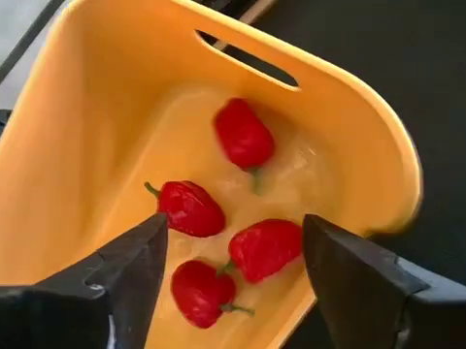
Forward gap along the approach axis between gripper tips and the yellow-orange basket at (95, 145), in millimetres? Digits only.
73
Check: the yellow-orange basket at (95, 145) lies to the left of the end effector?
Yes
